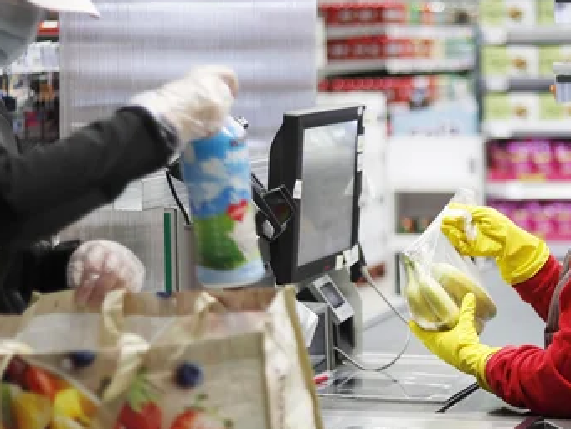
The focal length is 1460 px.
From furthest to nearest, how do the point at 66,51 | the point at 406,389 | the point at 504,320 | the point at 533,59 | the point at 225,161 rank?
the point at 533,59 > the point at 504,320 > the point at 406,389 > the point at 66,51 > the point at 225,161

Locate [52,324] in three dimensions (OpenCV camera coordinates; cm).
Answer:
(-29, 14, 190)

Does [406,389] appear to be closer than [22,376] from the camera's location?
No

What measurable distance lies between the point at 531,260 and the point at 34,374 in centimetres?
179

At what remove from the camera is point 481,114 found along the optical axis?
33.8ft

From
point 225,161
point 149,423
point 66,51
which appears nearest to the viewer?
point 149,423

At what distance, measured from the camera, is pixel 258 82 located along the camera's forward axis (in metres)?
3.74

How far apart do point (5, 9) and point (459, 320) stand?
1.34 m

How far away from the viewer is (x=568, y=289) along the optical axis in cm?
279

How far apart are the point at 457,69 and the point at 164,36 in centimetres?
988

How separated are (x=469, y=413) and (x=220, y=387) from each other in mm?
1363

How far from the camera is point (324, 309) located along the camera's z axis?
11.7ft

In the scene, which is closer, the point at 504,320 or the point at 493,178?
the point at 504,320

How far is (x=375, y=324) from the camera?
4.39 meters

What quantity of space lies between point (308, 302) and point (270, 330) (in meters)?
1.83

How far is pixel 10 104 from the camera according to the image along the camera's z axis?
3120 millimetres

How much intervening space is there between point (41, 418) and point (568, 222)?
8632 millimetres

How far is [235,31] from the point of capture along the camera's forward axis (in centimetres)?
358

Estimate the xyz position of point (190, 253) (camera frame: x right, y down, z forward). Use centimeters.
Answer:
(-20, 8, 312)

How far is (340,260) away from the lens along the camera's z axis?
11.8 ft

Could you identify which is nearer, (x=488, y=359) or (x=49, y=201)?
(x=49, y=201)

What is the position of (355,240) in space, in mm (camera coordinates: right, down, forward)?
(176, 65, 3677)

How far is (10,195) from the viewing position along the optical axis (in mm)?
1880
